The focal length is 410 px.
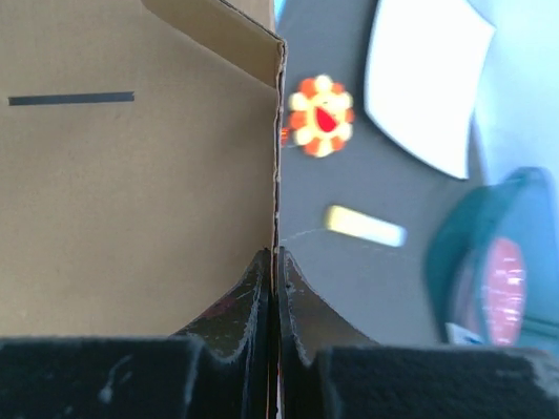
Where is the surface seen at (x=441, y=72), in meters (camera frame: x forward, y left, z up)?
(0.475, -0.191, 0.160)

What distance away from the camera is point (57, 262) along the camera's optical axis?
0.236 m

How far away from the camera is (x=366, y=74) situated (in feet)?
1.256

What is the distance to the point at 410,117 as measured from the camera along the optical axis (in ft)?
1.437

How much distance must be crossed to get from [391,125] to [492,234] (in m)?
0.171

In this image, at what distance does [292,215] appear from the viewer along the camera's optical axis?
1.180ft

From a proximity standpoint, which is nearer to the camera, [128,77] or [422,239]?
[128,77]

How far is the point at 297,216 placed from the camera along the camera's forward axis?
0.364 meters

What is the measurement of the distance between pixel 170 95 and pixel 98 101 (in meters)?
0.041

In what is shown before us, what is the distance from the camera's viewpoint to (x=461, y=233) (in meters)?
0.530

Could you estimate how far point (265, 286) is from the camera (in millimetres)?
108

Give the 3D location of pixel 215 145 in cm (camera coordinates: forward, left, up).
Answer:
(23.2, 3.6, 3.6)

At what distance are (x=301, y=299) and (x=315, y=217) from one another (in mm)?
282

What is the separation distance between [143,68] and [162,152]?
0.160 ft

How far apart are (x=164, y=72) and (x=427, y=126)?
1.073 ft

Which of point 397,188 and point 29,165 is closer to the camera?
point 29,165

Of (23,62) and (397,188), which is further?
(397,188)

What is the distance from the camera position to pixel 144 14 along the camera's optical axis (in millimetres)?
231

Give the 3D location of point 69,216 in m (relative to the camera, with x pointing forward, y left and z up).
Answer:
(0.235, 0.119, -0.004)

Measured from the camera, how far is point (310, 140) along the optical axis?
350mm

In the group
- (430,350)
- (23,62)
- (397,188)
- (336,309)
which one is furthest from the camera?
(397,188)

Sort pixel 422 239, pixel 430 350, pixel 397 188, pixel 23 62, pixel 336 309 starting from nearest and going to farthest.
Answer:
pixel 430 350 < pixel 23 62 < pixel 336 309 < pixel 397 188 < pixel 422 239

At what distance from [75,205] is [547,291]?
0.703 meters
